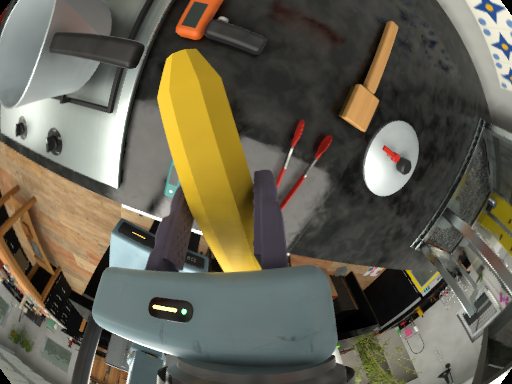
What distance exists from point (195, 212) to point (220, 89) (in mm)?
68

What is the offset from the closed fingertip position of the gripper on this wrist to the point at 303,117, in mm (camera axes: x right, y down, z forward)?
(91, -136, 214)

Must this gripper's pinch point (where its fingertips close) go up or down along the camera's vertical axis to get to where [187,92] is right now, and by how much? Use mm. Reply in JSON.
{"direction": "up", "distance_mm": 36}

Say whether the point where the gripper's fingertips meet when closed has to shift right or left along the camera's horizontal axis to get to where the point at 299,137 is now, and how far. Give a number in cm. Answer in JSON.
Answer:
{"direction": "right", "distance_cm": 7.9}

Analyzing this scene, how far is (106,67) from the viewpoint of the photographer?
0.715 ft

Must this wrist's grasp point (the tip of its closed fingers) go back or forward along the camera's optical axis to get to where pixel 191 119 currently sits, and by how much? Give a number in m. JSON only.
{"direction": "back", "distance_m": 0.043}

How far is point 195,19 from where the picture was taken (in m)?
0.197

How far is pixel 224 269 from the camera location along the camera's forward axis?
13.3 centimetres

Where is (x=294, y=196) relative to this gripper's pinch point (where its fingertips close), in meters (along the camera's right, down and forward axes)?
(0.087, 0.017, 0.300)

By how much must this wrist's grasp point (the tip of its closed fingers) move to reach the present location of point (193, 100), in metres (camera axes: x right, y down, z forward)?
(-0.027, -0.033, -0.047)

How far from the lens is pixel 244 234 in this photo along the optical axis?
107 mm

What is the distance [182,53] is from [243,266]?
0.430ft

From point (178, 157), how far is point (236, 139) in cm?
3.1

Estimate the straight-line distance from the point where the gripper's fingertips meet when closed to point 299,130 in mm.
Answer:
242

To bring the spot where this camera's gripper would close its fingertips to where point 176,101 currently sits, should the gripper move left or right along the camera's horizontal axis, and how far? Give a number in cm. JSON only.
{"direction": "left", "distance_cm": 3.5}

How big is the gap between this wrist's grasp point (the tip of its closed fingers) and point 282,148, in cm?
26.0

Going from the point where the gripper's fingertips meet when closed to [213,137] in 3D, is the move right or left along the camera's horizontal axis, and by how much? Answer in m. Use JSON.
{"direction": "left", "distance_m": 0.019}

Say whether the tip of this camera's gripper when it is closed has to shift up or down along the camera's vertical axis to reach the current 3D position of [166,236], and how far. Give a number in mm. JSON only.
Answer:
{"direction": "down", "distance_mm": 31}

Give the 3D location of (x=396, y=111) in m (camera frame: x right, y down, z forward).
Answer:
(0.338, -0.193, 0.332)

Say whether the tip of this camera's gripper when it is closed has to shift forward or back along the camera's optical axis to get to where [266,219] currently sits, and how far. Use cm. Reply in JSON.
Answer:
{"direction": "back", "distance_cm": 3.4}
